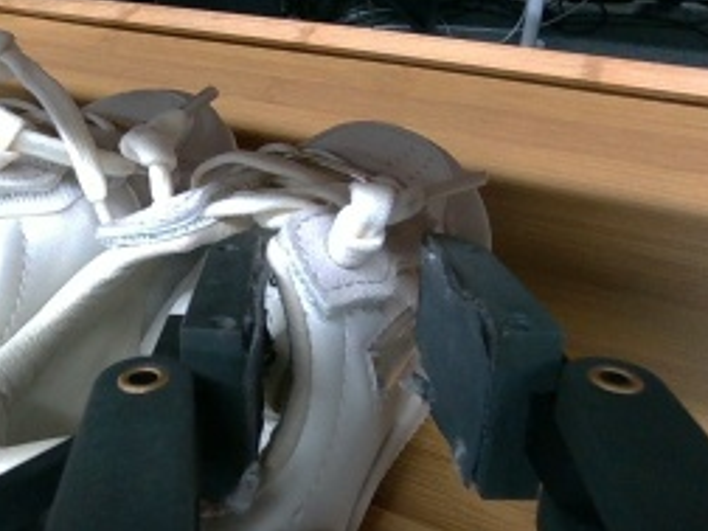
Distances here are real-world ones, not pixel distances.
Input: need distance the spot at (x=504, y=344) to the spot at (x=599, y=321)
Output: approx. 0.111 m
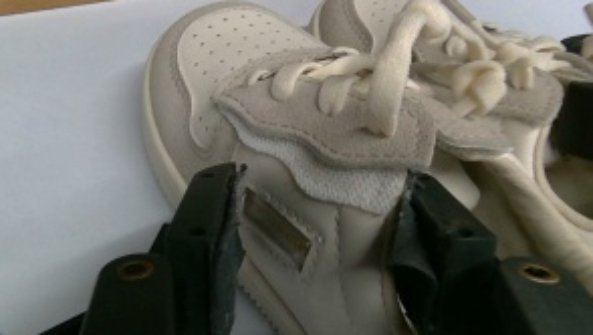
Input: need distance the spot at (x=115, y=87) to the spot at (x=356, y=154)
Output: approx. 0.115 m
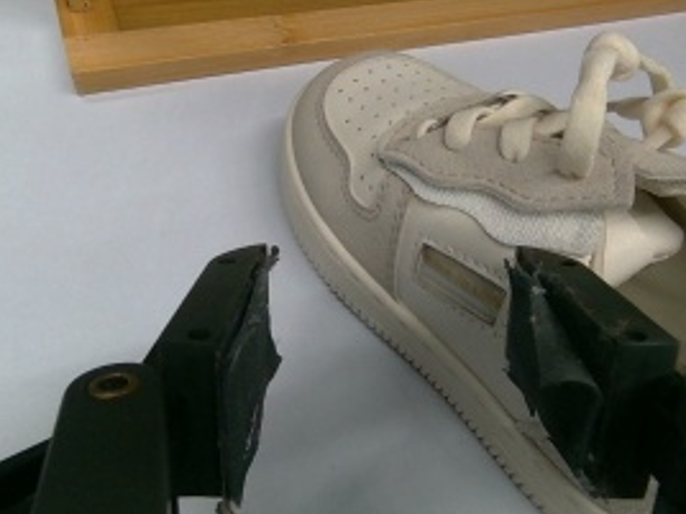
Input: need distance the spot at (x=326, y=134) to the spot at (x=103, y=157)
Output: approx. 0.077 m
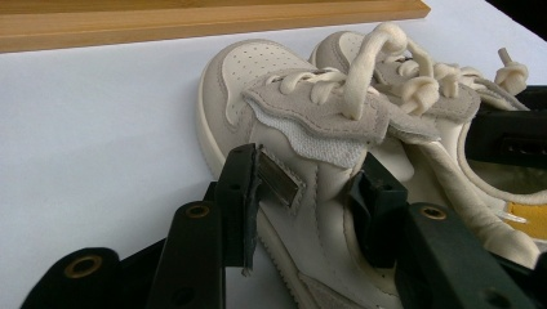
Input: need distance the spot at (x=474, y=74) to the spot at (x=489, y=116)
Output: approx. 0.031 m
